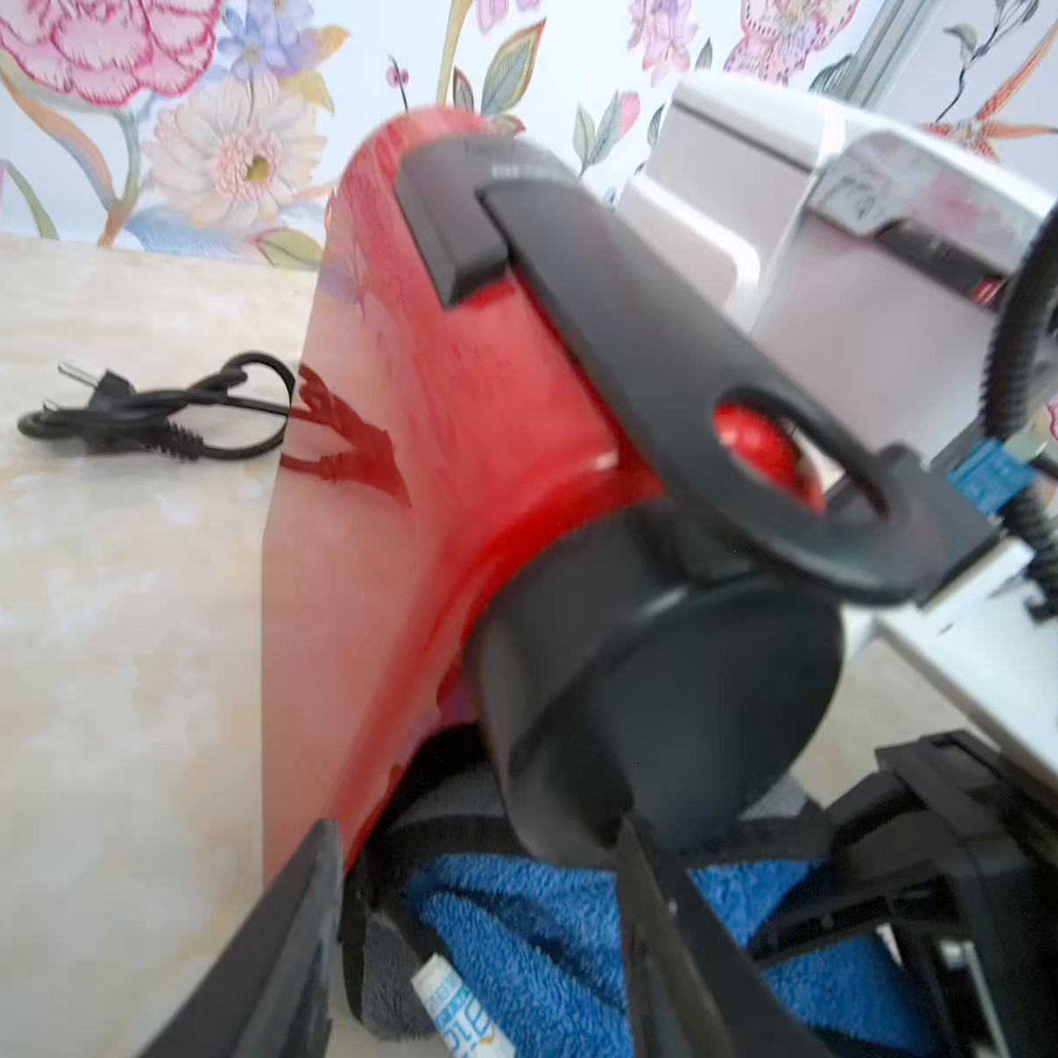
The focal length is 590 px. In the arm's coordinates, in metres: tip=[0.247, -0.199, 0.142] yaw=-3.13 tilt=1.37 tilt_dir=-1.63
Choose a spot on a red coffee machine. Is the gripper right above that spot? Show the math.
Red coffee machine: at (559, 553)
Spot straight below the gripper: (485, 851)
Error right in the picture ≈ -0.002 m
Error up in the picture ≈ 0.022 m
Picture right, in the arm's axes = (cos(yaw), sin(yaw)) = (cos(-3.13), sin(-3.13)) = (-1.000, -0.012)
Picture up, in the arm's axes = (-sin(yaw), cos(yaw)) = (0.012, -1.000)
Move = error right * picture right + error up * picture up = -0.002 * (-1.000, -0.012) + 0.022 * (0.012, -1.000) = (0.002, -0.022) m
New position = tip + move = (0.247, -0.199) + (0.002, -0.022) = (0.249, -0.221) m
Distance to move = sqrt(0.002^2 + (-0.022)^2) = 0.022 m
Lined up (within 0.02 m)? 0.022 >= 0.02, so no
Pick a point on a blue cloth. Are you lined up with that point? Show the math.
Blue cloth: at (565, 975)
Spot straight below the gripper: (485, 851)
Error right in the picture ≈ 0.038 m
Error up in the picture ≈ 0.002 m
Picture right, in the arm's axes = (cos(yaw), sin(yaw)) = (cos(-3.13), sin(-3.13)) = (-1.000, -0.012)
Picture up, in the arm's axes = (-sin(yaw), cos(yaw)) = (0.012, -1.000)
Move = error right * picture right + error up * picture up = 0.038 * (-1.000, -0.012) + 0.002 * (0.012, -1.000) = (-0.038, -0.002) m
New position = tip + move = (0.247, -0.199) + (-0.038, -0.002) = (0.209, -0.201) m
Distance to move = sqrt((-0.038)^2 + (-0.002)^2) = 0.038 m
Lined up (within 0.02 m)? 0.038 >= 0.02, so no
